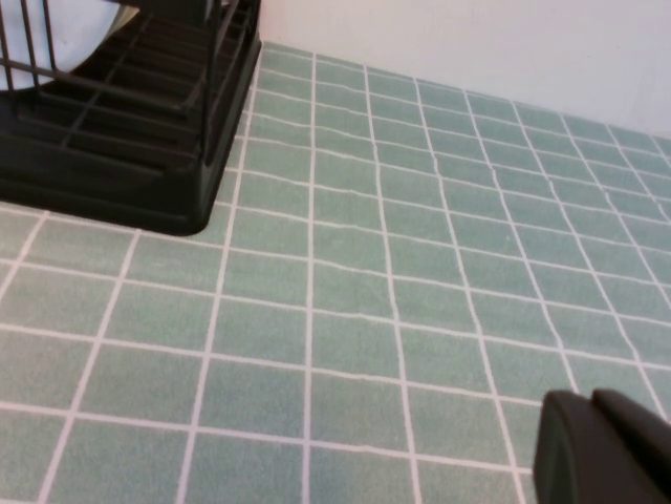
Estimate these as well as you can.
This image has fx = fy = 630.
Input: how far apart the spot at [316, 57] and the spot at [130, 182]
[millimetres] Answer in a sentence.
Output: A string stretched from the spot at [316, 57] to the spot at [130, 182] would measure 280 mm.
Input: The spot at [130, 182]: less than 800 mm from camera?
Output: Yes
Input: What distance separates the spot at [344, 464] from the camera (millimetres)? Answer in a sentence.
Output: The estimated depth of the spot at [344, 464] from the camera is 272 mm.
